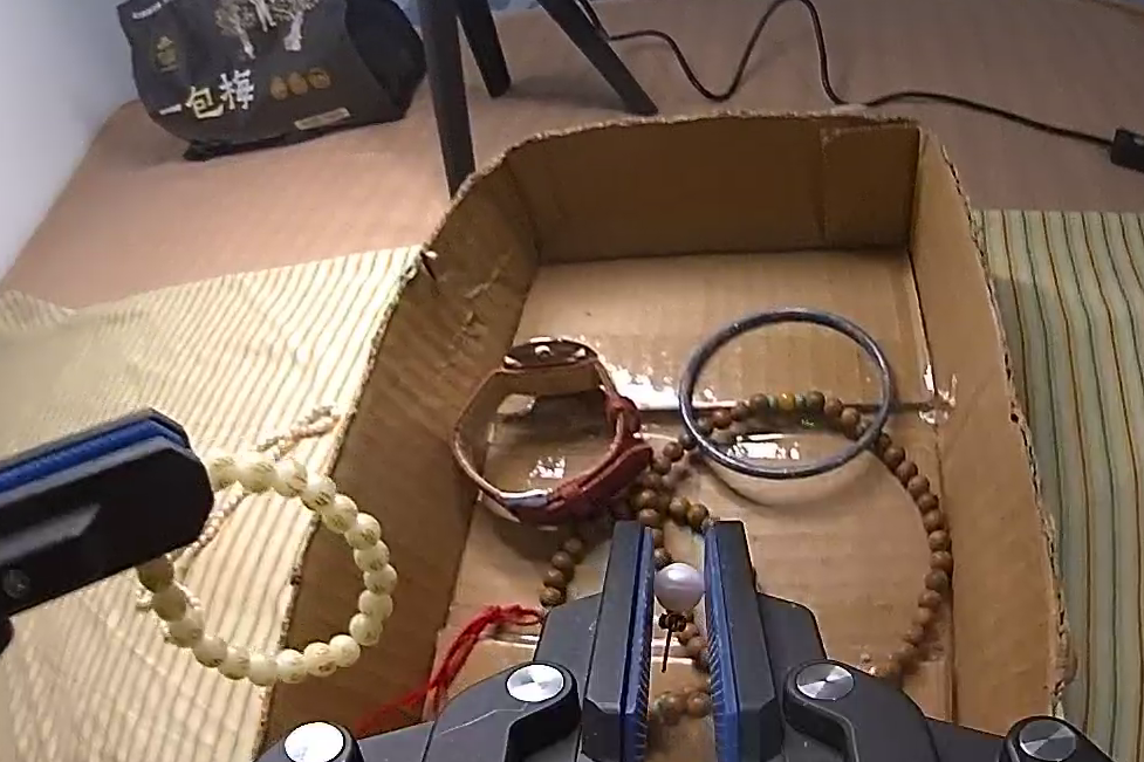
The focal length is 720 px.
Q1. The brown leather watch narrower than 10 cm? Reply YES or NO.
A1. YES

Q2. In the displayed image, does the cardboard box located at 617,235 lie down or up relative to the brown leather watch?
A2. up

